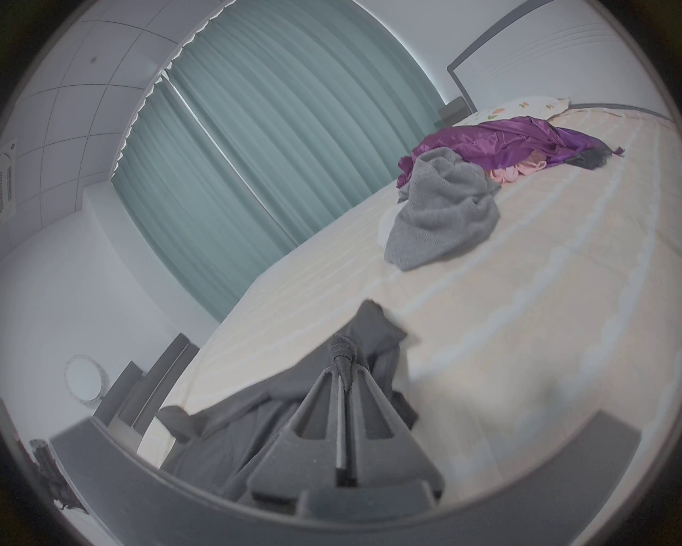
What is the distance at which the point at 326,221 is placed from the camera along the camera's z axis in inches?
58.40

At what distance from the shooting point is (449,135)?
26.7 cm

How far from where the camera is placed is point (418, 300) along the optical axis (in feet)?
0.644

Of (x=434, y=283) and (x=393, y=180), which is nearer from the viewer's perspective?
(x=434, y=283)

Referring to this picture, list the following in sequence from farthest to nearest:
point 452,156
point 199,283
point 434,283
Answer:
1. point 199,283
2. point 452,156
3. point 434,283

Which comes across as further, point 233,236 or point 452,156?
point 233,236

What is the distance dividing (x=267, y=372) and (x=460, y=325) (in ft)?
0.913

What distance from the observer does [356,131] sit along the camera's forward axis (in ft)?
3.752

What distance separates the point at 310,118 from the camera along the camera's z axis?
110.4 cm

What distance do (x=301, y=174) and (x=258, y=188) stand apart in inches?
15.24

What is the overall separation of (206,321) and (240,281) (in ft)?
2.891

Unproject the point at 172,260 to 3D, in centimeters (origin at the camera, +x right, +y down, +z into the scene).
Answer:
(-205.4, -16.0, 175.9)

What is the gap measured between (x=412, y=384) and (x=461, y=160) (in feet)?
1.087

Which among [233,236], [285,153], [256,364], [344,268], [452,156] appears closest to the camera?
[452,156]

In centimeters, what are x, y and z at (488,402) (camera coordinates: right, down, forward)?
(9.5, 8.3, 8.3)

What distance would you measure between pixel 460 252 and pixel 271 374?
1.049 ft

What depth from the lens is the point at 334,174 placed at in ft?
4.272

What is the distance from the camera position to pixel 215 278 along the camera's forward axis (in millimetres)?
1838

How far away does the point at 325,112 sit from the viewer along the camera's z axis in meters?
1.080

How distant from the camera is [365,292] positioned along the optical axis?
0.276m

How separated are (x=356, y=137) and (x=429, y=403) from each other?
1.522 meters

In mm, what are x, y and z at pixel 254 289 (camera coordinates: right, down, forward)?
(-491, 94, 996)

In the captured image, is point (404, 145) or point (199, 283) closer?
point (404, 145)
